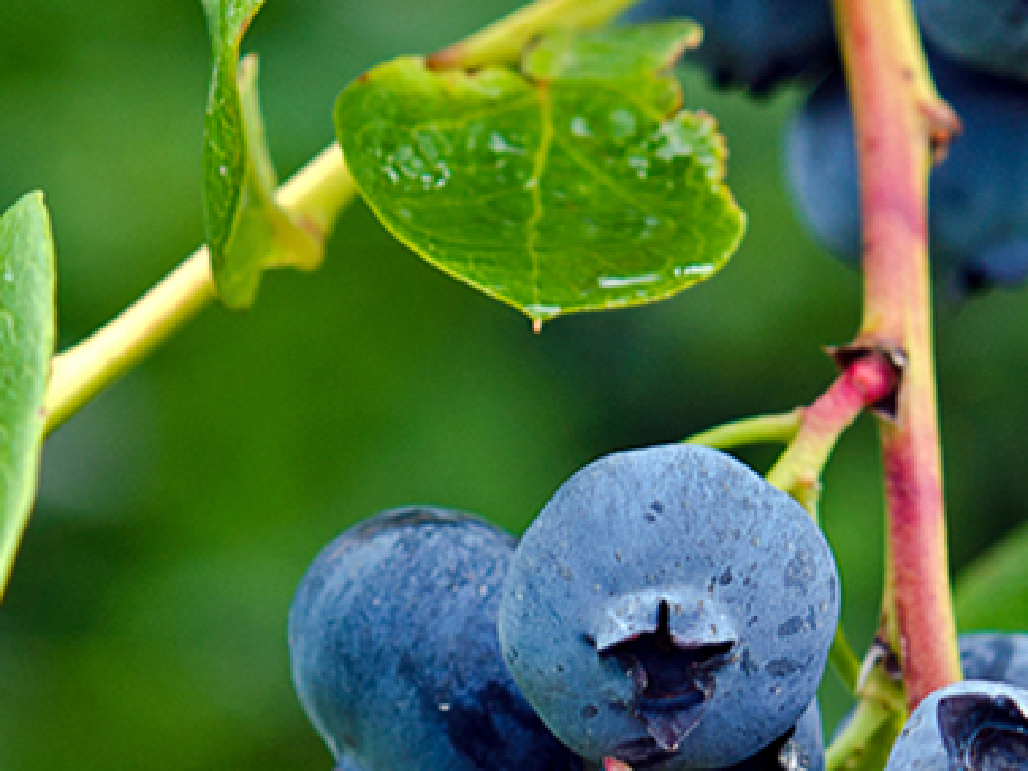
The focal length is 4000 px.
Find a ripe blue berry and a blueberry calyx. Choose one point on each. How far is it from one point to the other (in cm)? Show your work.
Ripe blue berry: at (668, 612), depth: about 16.1 cm
Blueberry calyx: at (1021, 750), depth: about 15.7 cm
Offset across the image: about 1.5 cm
Depth offset = 16.1 - 15.7 = 0.4 cm
Distance = sqrt(offset across the image^2 + depth offset^2) = sqrt(1.5^2 + 0.4^2) = 1.6 cm
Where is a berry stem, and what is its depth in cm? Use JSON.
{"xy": [888, 199], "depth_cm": 17.8}
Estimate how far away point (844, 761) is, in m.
0.174
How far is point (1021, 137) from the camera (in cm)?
21.9
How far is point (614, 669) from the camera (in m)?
0.162
